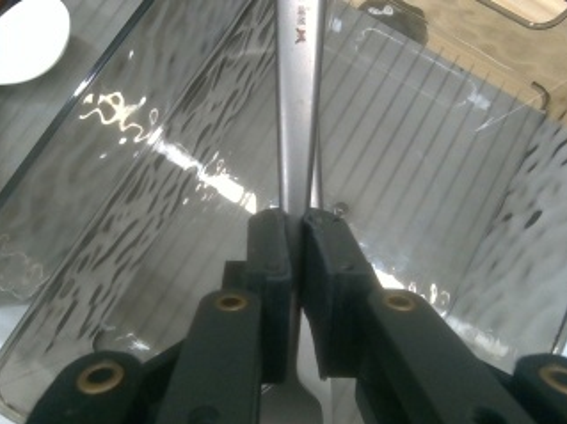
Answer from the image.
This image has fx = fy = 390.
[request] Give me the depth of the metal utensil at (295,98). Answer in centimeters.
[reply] 8.2
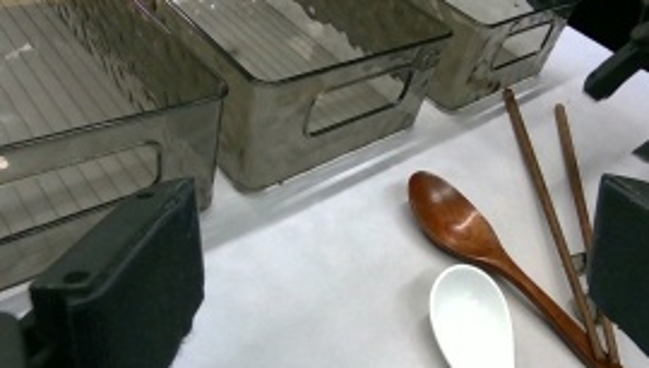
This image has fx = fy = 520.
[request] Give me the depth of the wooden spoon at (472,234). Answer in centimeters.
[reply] 28.7
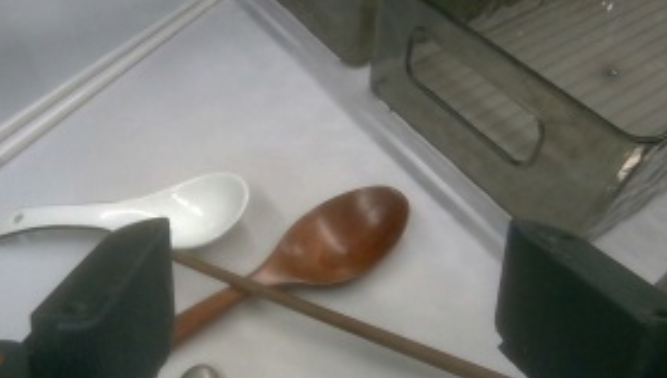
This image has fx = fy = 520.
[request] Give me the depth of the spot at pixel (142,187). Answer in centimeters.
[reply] 26.9
